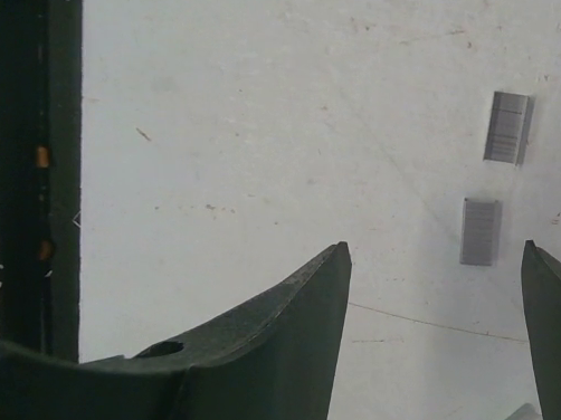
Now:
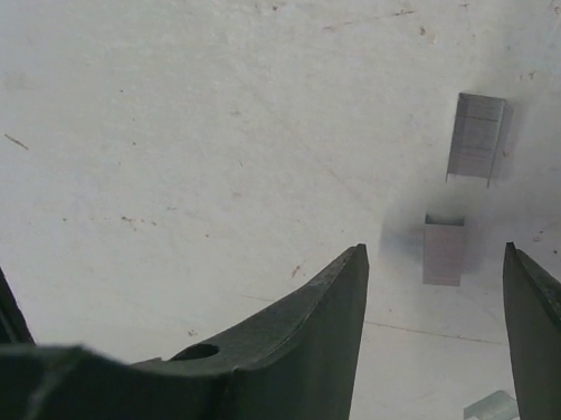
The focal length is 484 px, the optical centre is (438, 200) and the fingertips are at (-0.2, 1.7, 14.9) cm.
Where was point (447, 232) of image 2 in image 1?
[482, 213]
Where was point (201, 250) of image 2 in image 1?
[267, 239]
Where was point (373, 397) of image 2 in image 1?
[400, 416]
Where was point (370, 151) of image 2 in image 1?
[424, 140]
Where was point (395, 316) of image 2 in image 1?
[429, 309]
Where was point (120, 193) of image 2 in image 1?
[212, 182]
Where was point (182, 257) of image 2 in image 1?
[248, 246]
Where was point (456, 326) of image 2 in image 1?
[486, 319]
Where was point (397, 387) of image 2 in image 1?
[425, 401]
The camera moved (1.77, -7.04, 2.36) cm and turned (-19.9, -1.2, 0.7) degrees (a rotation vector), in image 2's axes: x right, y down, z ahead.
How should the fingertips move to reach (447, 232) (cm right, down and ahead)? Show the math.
Same point in image 1: (482, 213)
Lens distortion: small
With the camera's turn undone = (482, 213) rotated by (19.9, 1.2, -0.7) degrees = (494, 39)
Disparity in y = 39 - 232 = -193 px
Pixels from centre = 39 - 200 = -161 px
Depth = (focal length × move down - pixels from centre × move ahead) / disparity = (484 × (-7.04) - (-161) × 2.36) / (-193) = (-3407.36 - (-379.96)) / (-193) = -3027.4 / (-193) = 15.7 cm
Right of the camera = (x - centre x) × depth / focal length = (447 - 438) × 15.7 / 484 = 0.3 cm
Down from the camera = (y - centre y) × depth / focal length = (232 - 200) × 15.7 / 484 = 1.0 cm
From the fingertips = (right, down, depth) - fingertips = (0.3, 1.0, 15.7) - (-0.2, 1.7, 14.9) = (0.5, -0.7, 0.8) cm
Between the fingers? maybe
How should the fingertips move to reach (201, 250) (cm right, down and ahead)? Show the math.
Same point in image 1: (267, 239)
Lens distortion: small
With the camera's turn undone = (267, 239) rotated by (19.9, 1.2, -0.7) degrees = (273, 70)
Disparity in y = 70 - 250 = -180 px
Pixels from centre = 70 - 200 = -130 px
Depth = (focal length × move down - pixels from centre × move ahead) / disparity = (484 × (-7.04) - (-130) × 2.36) / (-180) = (-3407.36 - (-306.8)) / (-180) = -3100.56 / (-180) = 17.2 cm
Right of the camera = (x - centre x) × depth / focal length = (201 - 438) × 17.2 / 484 = -8.4 cm
Down from the camera = (y - centre y) × depth / focal length = (250 - 200) × 17.2 / 484 = 1.8 cm
From the fingertips = (right, down, depth) - fingertips = (-8.4, 1.8, 17.2) - (-0.2, 1.7, 14.9) = (-8.2, 0.1, 2.3) cm
Between the fingers? no
